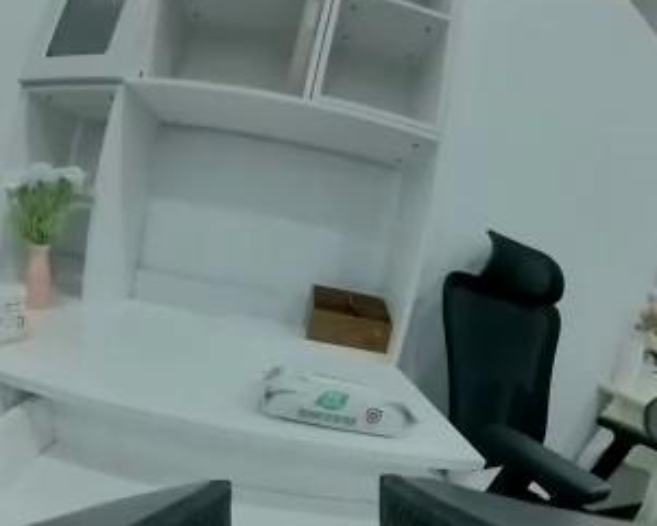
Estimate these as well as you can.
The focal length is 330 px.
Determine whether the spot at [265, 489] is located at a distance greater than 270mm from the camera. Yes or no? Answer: yes
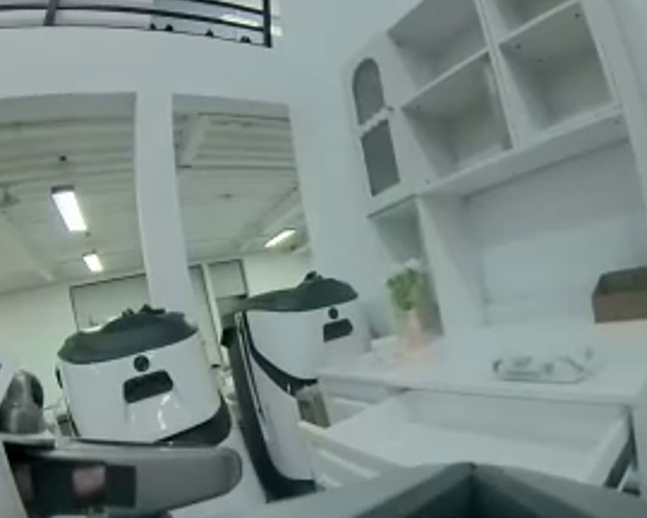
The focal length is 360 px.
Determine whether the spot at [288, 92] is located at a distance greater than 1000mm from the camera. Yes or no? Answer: yes
